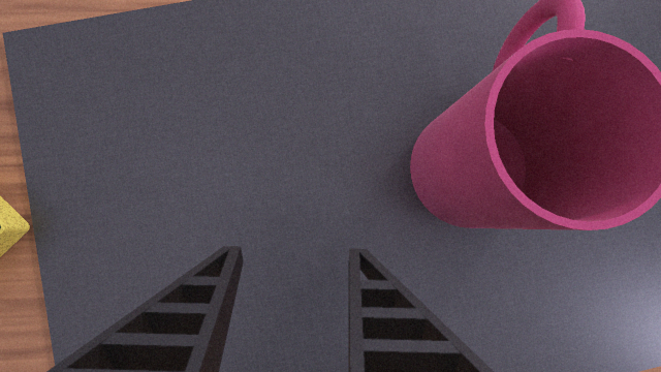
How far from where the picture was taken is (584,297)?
0.846 ft

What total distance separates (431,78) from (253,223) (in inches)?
5.47

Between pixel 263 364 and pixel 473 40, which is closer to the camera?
pixel 263 364

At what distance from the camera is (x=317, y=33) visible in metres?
0.264

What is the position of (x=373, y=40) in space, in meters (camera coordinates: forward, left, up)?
(0.265, -0.026, 0.089)

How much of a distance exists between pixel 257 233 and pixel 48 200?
12.0cm

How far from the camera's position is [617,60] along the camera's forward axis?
6.38 inches

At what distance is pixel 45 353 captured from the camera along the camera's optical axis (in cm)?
24.1

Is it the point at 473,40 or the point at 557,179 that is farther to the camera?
the point at 473,40

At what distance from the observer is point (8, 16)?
10.12 inches

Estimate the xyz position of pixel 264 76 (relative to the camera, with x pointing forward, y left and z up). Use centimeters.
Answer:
(25.9, 3.9, 6.5)

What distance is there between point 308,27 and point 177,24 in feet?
0.258

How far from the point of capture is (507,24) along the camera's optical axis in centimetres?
27.1

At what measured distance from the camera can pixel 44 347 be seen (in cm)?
24.2

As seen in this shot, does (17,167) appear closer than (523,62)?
No

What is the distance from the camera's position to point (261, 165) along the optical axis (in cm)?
25.4

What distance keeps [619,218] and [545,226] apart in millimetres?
23
